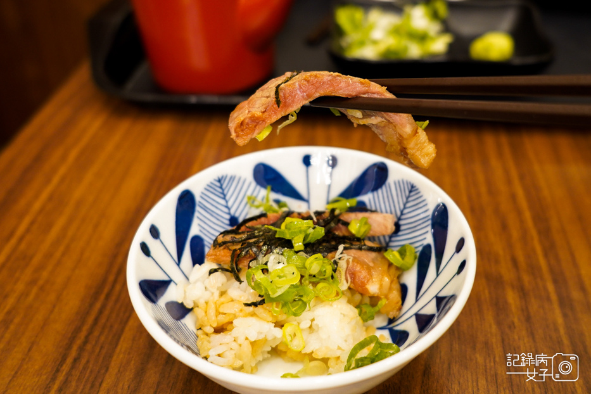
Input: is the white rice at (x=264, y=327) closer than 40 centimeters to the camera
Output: Yes
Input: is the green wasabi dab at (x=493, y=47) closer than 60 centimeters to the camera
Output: Yes
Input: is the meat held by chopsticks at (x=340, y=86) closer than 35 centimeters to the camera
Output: Yes
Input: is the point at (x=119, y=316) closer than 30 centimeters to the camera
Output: Yes
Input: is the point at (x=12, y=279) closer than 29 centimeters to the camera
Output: Yes
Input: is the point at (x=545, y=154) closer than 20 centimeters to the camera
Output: No
